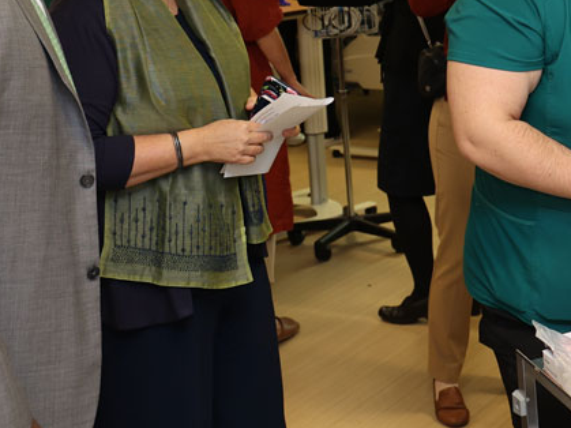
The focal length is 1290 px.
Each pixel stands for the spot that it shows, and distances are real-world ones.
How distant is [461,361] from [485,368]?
1.02 ft

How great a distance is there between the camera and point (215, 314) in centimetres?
224

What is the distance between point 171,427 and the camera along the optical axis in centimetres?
217

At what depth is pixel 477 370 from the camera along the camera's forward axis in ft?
12.2

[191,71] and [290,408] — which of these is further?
[290,408]

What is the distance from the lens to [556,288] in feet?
6.39

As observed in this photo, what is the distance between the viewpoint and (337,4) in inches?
153

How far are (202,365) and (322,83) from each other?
2.95 meters

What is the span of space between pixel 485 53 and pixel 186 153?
509 millimetres

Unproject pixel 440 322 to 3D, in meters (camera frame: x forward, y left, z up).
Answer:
(3.40, -0.41, -0.29)

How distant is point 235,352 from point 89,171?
0.70 meters

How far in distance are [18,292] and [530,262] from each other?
30.7 inches

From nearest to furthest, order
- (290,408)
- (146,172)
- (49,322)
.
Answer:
1. (49,322)
2. (146,172)
3. (290,408)

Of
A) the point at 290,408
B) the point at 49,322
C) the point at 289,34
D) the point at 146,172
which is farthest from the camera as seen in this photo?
the point at 289,34

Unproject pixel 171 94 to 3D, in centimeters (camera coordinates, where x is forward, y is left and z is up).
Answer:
(210, 18, 19)

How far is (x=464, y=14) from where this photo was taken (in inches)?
75.8

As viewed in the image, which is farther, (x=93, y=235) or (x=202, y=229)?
(x=202, y=229)

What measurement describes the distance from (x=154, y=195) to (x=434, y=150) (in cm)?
147

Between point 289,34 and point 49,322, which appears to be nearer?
point 49,322

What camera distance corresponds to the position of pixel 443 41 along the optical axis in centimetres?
359

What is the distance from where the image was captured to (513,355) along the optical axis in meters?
2.06

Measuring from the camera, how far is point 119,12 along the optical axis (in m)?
2.05

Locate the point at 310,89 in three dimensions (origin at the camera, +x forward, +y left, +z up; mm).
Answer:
(5027, -97, 486)
